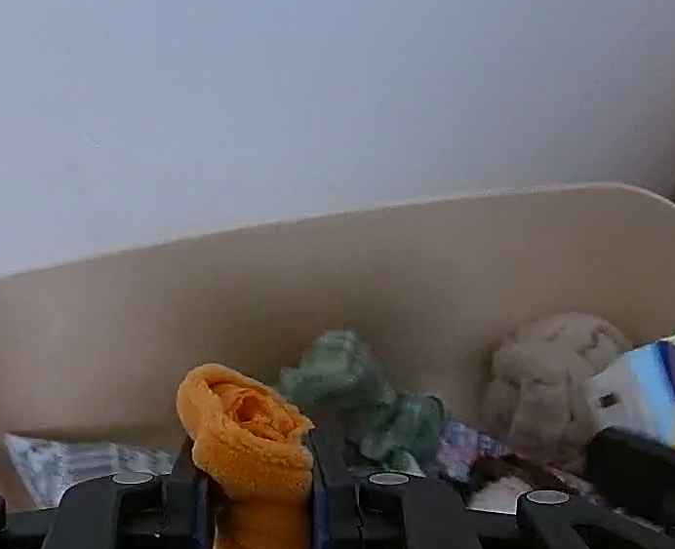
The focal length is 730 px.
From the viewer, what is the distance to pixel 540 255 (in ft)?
0.974

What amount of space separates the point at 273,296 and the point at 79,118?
106 millimetres

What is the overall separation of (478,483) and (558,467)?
35mm

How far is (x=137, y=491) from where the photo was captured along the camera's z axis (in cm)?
10.0

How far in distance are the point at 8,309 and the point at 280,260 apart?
3.74 inches

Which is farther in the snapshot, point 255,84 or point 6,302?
point 255,84

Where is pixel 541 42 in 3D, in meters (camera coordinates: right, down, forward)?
(0.092, -0.102, 0.305)

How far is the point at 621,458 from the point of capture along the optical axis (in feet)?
0.459

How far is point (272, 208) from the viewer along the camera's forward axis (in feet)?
1.108

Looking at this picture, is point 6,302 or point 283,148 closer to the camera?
point 6,302

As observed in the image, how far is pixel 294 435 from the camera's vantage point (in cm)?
12.5

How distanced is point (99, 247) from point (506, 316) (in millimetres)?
188

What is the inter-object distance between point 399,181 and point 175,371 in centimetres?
14.2

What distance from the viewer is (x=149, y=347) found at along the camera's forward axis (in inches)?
10.25

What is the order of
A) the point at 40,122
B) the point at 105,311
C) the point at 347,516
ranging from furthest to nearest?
the point at 40,122 → the point at 105,311 → the point at 347,516

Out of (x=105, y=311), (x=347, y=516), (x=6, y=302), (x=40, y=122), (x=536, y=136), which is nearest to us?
(x=347, y=516)

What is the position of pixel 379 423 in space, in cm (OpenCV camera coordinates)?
(1.6, 5.5, 26.5)

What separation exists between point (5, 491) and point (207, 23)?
191 millimetres

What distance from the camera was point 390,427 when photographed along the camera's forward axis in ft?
0.873

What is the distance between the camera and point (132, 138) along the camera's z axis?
0.948 ft

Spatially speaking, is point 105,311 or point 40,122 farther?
point 40,122

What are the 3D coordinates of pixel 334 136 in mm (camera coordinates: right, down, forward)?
(-1, -60, 315)

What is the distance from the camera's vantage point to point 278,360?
287mm
